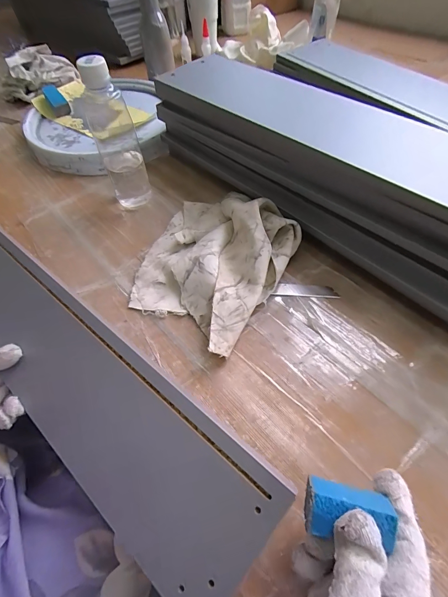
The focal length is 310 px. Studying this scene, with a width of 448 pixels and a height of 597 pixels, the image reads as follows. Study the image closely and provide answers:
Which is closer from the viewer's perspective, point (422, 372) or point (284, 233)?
point (422, 372)

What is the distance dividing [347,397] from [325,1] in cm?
81.3

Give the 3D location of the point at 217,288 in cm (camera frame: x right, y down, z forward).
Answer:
(-0.7, -1.2, 35.8)

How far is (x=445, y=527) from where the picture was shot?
254mm

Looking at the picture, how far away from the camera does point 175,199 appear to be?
48.7 centimetres

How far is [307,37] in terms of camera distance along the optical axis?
69.0cm

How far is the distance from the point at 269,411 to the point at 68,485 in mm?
250

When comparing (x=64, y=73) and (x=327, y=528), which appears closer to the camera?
(x=327, y=528)

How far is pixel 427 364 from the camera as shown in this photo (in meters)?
0.34

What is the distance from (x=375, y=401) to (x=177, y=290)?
25.2 cm

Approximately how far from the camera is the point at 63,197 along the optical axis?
507 millimetres

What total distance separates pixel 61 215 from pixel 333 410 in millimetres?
472

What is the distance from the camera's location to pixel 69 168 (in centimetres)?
53.4

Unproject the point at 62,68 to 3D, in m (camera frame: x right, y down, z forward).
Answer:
(-0.365, -0.519, 0.681)

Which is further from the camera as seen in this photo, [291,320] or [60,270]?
[60,270]

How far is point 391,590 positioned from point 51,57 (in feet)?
3.24

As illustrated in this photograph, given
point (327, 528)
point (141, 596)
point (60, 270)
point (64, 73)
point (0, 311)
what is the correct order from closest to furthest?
point (327, 528) → point (141, 596) → point (60, 270) → point (0, 311) → point (64, 73)

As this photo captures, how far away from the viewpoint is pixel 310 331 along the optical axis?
36.0 cm

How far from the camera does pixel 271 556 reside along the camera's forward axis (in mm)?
250

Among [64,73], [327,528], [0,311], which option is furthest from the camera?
[64,73]

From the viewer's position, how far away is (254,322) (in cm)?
36.6

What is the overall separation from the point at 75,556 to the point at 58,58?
2.950 ft

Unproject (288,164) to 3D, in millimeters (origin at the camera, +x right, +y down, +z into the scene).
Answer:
(86, -180, 405)
